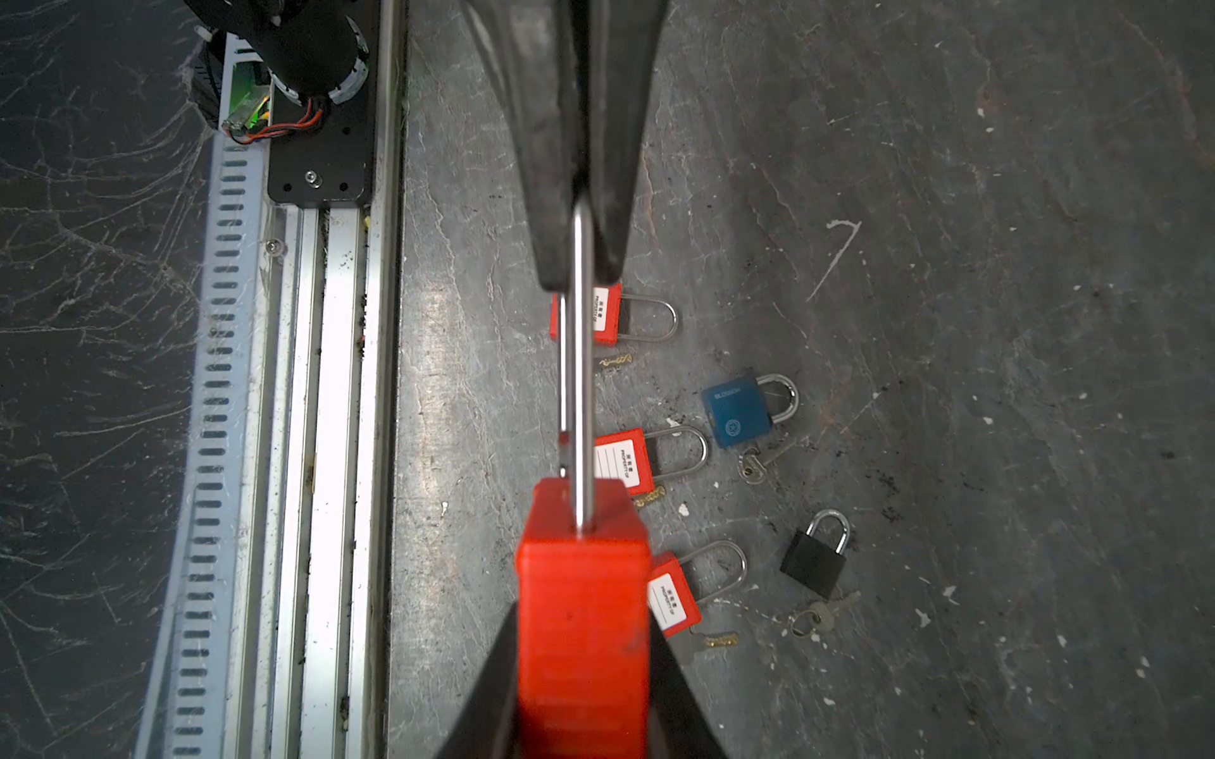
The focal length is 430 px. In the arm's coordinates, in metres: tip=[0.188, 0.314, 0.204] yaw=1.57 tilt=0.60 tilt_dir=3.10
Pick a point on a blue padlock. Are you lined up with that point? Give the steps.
Blue padlock: pixel (736, 409)
Where the gripper would land, going straight down: (576, 624)
Gap right in the image ≈ 0.108 m
Gap up in the image ≈ 0.056 m
Image right, in the arm's axes = (cos(yaw), sin(yaw)) = (cos(1.57), sin(1.57)) = (0.001, 1.000)
Image up, in the arm's axes = (-sin(yaw), cos(yaw)) = (-1.000, 0.001)
Move = gap right × image right + gap up × image up = 0.108 × (0.001, 1.000) + 0.056 × (-1.000, 0.001) = (-0.056, 0.108) m
Goal = tip + move = (0.188, 0.314) + (-0.056, 0.108) = (0.132, 0.422) m
Length of the move = √((-0.056)² + 0.108²) = 0.122 m
Lined up (within 0.02 m)? 0.122 ≥ 0.02, so no
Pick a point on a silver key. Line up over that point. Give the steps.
Silver key: pixel (690, 641)
Where the gripper would land, going straight down: (576, 624)
Gap right in the image ≈ 0.077 m
Gap up in the image ≈ -0.084 m
Image right, in the arm's axes = (cos(yaw), sin(yaw)) = (cos(1.57), sin(1.57)) = (0.001, 1.000)
Image up, in the arm's axes = (-sin(yaw), cos(yaw)) = (-1.000, 0.001)
Move = gap right × image right + gap up × image up = 0.077 × (0.001, 1.000) + (-0.084) × (-1.000, 0.001) = (0.084, 0.077) m
Goal = tip + move = (0.188, 0.314) + (0.084, 0.077) = (0.272, 0.391) m
Length of the move = √(0.084² + 0.077²) = 0.114 m
Already lined up (within 0.02 m)? 0.114 ≥ 0.02, so no
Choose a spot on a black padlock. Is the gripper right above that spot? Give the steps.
Black padlock: pixel (812, 562)
Where the gripper would land, going straight down: (576, 624)
Gap right in the image ≈ 0.154 m
Gap up in the image ≈ -0.036 m (measured in the arm's xy plane; from this camera angle, the point appears above the landing spot)
Image right, in the arm's axes = (cos(yaw), sin(yaw)) = (cos(1.57), sin(1.57)) = (0.001, 1.000)
Image up, in the arm's axes = (-sin(yaw), cos(yaw)) = (-1.000, 0.001)
Move = gap right × image right + gap up × image up = 0.154 × (0.001, 1.000) + (-0.036) × (-1.000, 0.001) = (0.036, 0.154) m
Goal = tip + move = (0.188, 0.314) + (0.036, 0.154) = (0.224, 0.468) m
Length of the move = √(0.036² + 0.154²) = 0.158 m
Lined up (within 0.02 m)? 0.158 ≥ 0.02, so no
